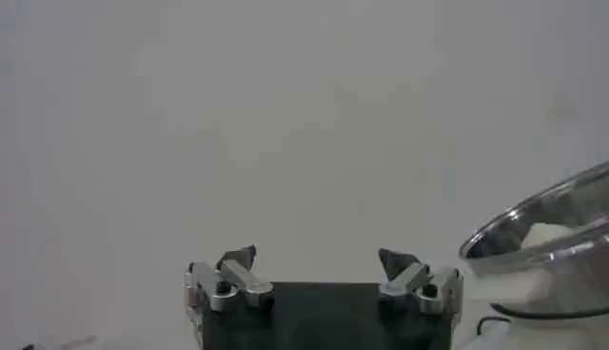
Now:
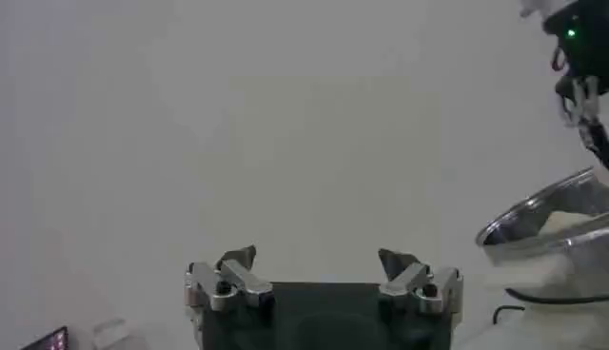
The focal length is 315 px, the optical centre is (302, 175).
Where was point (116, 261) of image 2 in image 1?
[90, 274]
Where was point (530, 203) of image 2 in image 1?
[512, 214]
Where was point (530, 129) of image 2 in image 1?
[511, 140]
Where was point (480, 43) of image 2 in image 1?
[462, 55]
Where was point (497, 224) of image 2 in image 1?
[480, 236]
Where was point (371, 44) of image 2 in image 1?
[356, 53]
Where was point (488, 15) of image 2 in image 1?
[470, 28]
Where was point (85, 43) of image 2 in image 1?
[60, 47]
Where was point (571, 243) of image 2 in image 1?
[553, 257]
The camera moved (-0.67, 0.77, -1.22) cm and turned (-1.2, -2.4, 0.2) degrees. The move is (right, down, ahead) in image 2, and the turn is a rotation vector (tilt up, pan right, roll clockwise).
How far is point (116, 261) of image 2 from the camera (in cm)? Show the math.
Same point in image 1: (90, 274)
Lens distortion: small
With the camera's turn undone = (90, 274) rotated by (1.2, 2.4, -0.2) degrees = (110, 265)
Disparity in x = 110 - 116 = -6 px, too small to triangulate
Depth ≈ 71.9 cm
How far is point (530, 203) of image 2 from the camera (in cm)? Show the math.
Same point in image 1: (512, 214)
Lens distortion: small
With the camera's turn undone = (512, 214) rotated by (1.2, 2.4, -0.2) degrees = (531, 208)
Disparity in y = 208 - 203 = 5 px, too small to triangulate
Depth ≈ 51.5 cm
